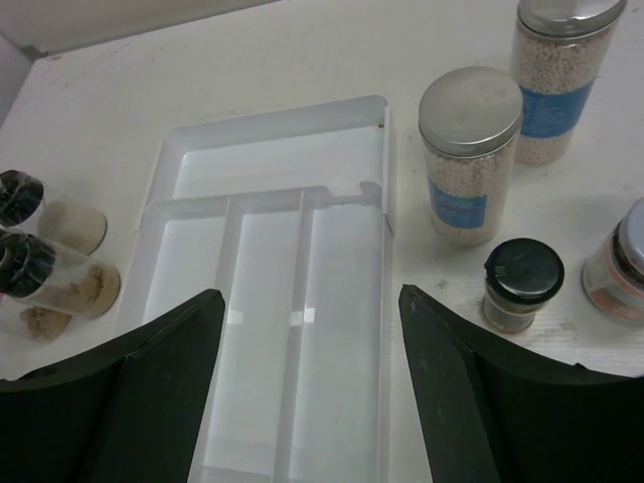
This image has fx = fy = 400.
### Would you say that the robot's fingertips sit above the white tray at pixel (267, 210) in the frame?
No.

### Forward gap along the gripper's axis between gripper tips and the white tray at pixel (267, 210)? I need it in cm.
Roughly 21.5 centimeters.

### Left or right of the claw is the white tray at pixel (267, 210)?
Left.

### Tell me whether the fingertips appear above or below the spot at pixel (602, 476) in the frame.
Above.

